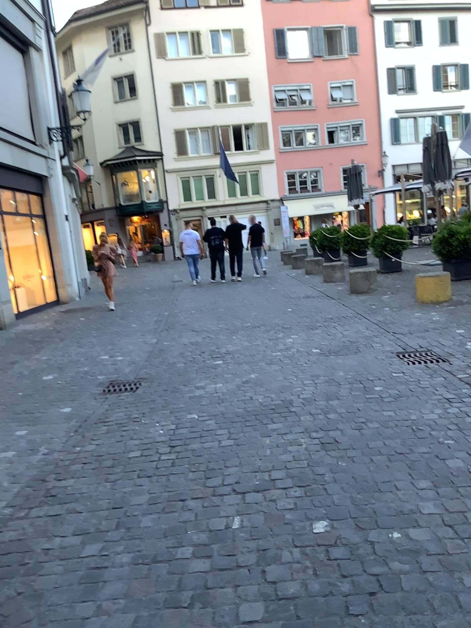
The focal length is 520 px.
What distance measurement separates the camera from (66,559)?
7.43ft

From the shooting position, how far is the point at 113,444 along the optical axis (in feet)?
11.7

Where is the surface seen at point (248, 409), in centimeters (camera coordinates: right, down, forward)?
(10, 78, 396)

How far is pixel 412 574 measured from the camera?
1.90 meters

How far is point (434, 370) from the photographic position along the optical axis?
178 inches

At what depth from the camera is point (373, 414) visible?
3566 mm

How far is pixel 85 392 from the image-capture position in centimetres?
491

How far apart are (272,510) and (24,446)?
2092 mm

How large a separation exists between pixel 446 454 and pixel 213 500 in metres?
1.29

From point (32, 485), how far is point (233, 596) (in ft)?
5.44

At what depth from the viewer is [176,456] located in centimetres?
322

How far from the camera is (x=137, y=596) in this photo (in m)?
1.97

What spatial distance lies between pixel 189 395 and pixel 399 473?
2.25m

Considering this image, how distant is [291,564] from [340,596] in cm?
25

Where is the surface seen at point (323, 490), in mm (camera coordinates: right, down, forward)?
(438, 900, 2566)

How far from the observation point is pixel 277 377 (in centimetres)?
472

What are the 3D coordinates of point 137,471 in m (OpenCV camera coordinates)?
(-0.57, 0.96, 3.07)
